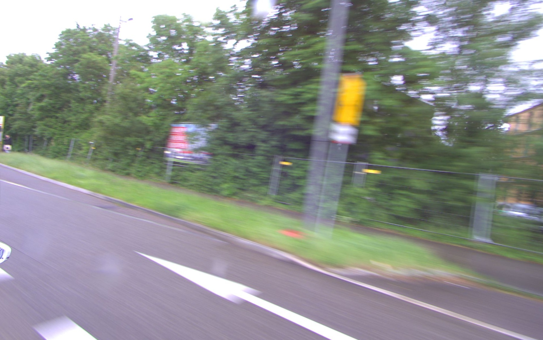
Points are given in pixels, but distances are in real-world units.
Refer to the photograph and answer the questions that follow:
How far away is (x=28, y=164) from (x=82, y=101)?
16.9 meters

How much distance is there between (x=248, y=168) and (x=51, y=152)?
22603 mm

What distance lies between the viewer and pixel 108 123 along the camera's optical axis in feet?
54.9

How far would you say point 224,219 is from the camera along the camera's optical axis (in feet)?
22.8

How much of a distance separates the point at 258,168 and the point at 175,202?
4.76 m

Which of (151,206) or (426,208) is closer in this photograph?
(151,206)

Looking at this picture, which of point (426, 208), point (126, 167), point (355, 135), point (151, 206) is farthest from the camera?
point (126, 167)

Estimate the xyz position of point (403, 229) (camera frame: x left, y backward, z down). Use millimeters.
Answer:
(-3997, -8547, 1541)

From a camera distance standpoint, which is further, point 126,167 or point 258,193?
point 126,167

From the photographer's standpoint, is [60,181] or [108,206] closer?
[108,206]

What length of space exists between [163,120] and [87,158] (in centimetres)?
820

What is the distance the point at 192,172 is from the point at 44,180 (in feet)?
21.1

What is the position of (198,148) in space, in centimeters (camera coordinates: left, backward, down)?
(365, -1373, -136)

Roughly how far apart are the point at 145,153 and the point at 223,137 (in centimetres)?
683

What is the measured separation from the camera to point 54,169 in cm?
1325

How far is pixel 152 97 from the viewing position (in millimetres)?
17667

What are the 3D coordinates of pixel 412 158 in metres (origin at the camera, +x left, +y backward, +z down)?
(-5.46, -10.90, -0.71)

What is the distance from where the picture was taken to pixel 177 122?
664 inches

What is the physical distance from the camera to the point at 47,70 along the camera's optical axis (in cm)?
2534

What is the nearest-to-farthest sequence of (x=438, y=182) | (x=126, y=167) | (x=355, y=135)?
(x=438, y=182), (x=355, y=135), (x=126, y=167)

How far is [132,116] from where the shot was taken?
1796 cm

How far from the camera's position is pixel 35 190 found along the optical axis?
9.31 m

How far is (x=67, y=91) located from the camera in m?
27.3
